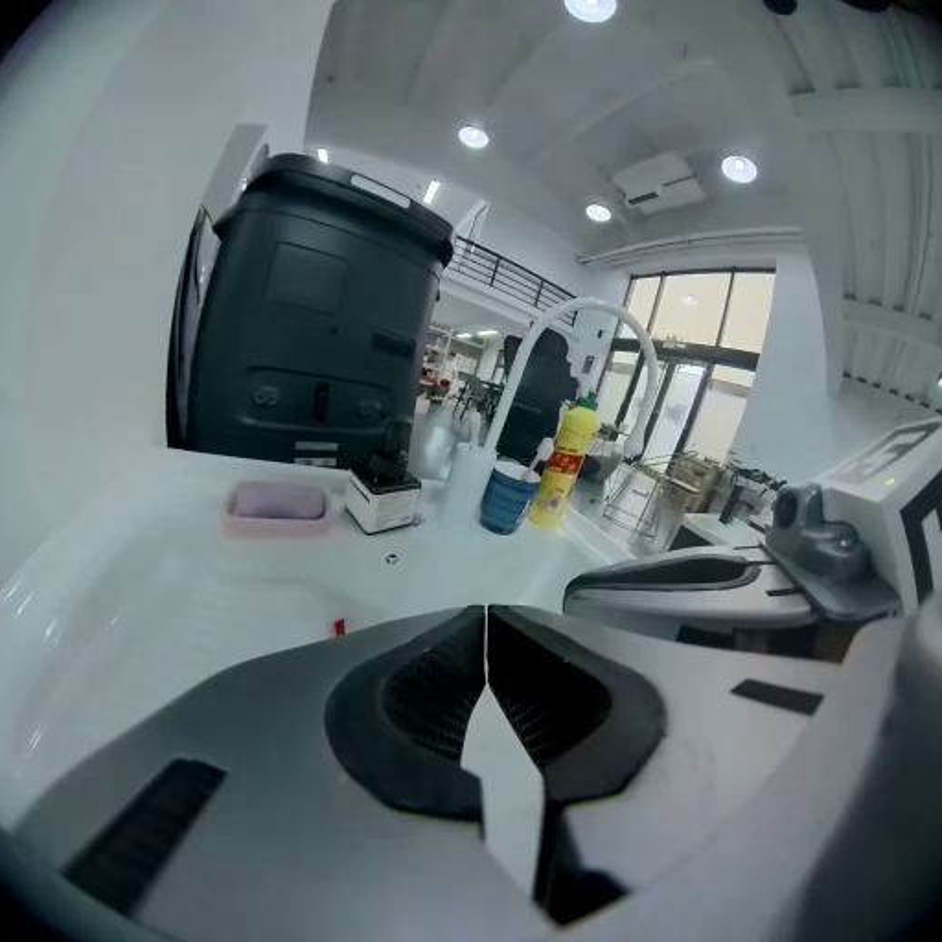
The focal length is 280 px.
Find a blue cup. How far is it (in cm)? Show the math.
Pixel: (508, 495)
Edges: (486, 489), (528, 508)
Size in pixels = √((528 − 486)² + (508 − 489)²) = 46 px
Physical size ≈ 6.3 cm
Depth = focal length × physical size / size in pixels = 280 × 6.3 / 46 = 38.3 cm
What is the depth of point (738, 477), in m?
2.976
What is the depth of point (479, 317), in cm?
516.0
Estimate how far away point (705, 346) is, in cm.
383.8
